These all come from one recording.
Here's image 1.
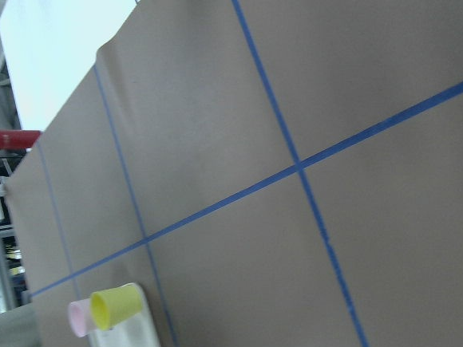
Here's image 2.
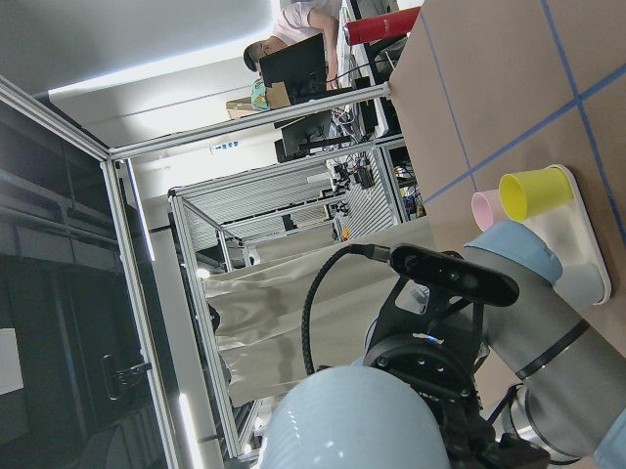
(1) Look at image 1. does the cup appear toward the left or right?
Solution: left
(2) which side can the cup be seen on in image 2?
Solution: right
